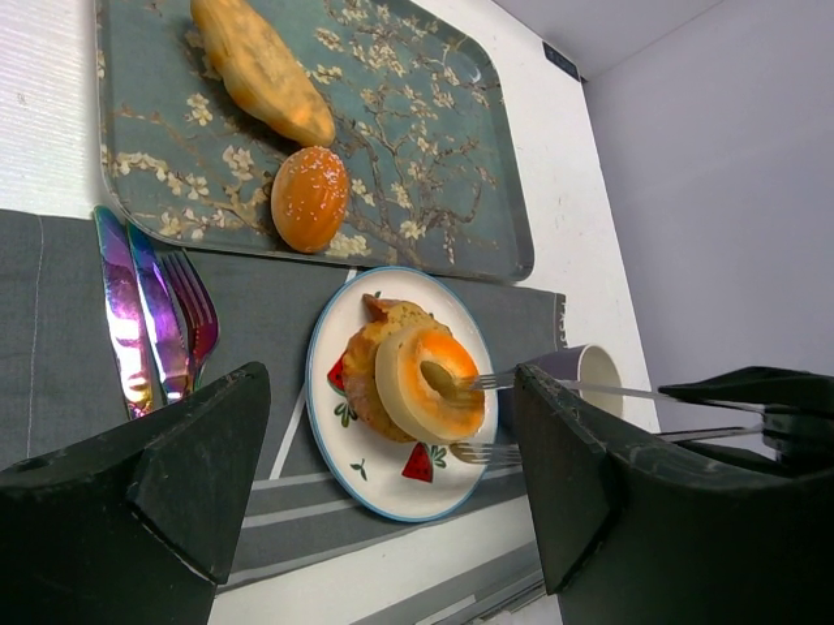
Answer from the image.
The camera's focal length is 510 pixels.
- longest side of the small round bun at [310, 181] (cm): 7.8
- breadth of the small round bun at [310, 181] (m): 0.052
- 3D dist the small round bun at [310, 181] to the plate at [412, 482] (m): 0.243
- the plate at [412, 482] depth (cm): 40.7
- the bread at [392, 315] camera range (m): 0.399
